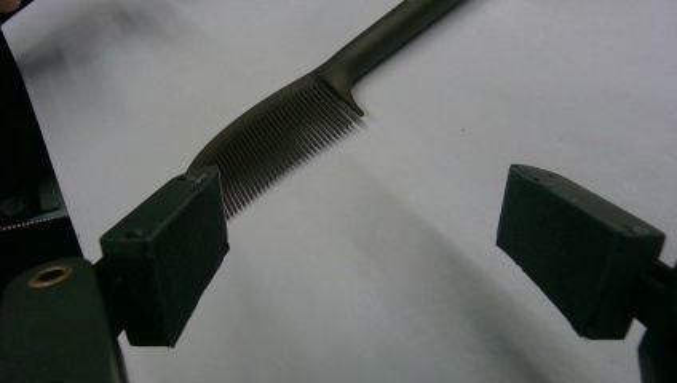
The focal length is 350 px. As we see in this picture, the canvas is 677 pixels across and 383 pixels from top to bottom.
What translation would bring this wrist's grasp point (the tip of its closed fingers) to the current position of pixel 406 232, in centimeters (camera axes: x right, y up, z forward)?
(2.0, -1.1, 3.4)

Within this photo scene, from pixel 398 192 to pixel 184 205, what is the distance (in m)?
0.101

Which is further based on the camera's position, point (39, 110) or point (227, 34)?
point (39, 110)

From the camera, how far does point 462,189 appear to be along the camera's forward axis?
5.84 inches

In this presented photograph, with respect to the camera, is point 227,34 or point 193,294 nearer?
point 193,294

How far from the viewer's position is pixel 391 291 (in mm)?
136

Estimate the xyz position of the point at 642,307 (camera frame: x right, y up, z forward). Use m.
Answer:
(0.058, -0.022, 0.065)

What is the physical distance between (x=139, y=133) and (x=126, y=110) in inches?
1.31

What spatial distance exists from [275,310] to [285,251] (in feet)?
0.086

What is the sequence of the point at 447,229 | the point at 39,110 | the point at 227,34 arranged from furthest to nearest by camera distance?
the point at 39,110
the point at 227,34
the point at 447,229

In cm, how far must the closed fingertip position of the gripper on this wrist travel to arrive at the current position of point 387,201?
4.6

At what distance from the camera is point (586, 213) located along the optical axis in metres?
0.071

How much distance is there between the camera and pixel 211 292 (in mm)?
159

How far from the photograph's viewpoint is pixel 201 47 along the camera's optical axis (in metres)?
0.267

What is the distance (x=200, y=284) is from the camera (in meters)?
0.082

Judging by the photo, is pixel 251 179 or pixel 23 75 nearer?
pixel 251 179

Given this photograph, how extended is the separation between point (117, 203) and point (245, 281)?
11.0cm

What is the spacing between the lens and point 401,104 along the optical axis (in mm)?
182

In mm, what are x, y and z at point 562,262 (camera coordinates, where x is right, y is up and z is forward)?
(51, -16, 78)

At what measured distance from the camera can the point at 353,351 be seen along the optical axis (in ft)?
0.422

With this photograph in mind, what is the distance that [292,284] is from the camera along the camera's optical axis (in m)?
0.149

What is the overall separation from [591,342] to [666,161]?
7.6 cm

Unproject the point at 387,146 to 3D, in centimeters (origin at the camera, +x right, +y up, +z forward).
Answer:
(2.4, 2.2, 17.1)

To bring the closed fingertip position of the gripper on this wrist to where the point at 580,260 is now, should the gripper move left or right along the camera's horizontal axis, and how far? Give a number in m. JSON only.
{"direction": "right", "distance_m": 0.043}

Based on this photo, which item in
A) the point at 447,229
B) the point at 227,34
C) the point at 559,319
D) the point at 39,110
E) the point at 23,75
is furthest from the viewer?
the point at 23,75

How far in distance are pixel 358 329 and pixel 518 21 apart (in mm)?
178

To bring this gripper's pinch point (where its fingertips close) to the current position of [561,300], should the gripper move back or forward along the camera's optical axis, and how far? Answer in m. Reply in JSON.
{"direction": "back", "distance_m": 0.033}
